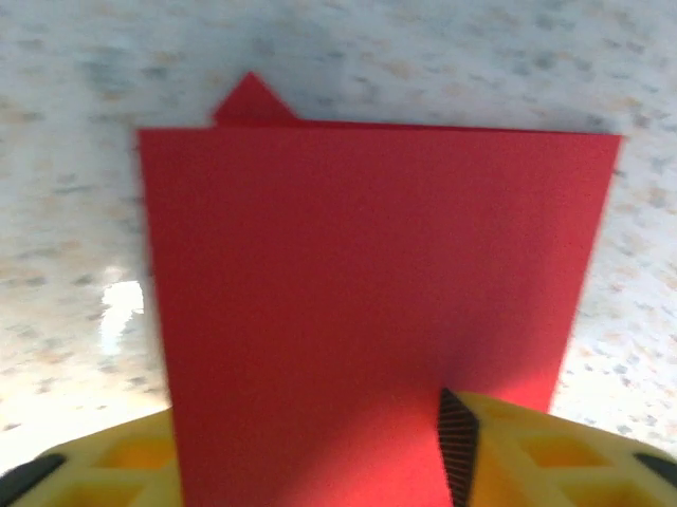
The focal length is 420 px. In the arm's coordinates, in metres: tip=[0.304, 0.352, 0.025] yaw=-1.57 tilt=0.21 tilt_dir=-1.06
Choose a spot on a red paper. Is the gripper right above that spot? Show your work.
Red paper: at (417, 295)
Going straight down, the gripper lands at: (346, 411)
Error right in the picture ≈ 0.013 m
Error up in the picture ≈ 0.031 m
Picture right, in the arm's axes = (cos(yaw), sin(yaw)) = (cos(-1.57), sin(-1.57)) = (0.001, -1.000)
Picture up, in the arm's axes = (-sin(yaw), cos(yaw)) = (1.000, 0.001)
Move = error right × picture right + error up × picture up = 0.013 × (0.001, -1.000) + 0.031 × (1.000, 0.001) = (0.031, -0.013) m
Target = tip + move = (0.304, 0.352) + (0.031, -0.013) = (0.335, 0.339) m
Distance to move = √(0.031² + (-0.013)²) = 0.034 m
Lined up (within 0.02 m)? 0.034 ≥ 0.02, so no
